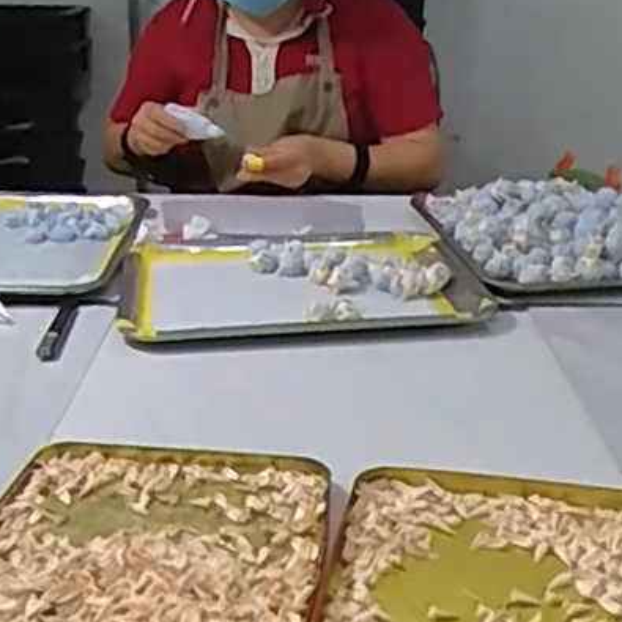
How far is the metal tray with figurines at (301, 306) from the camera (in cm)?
95.7
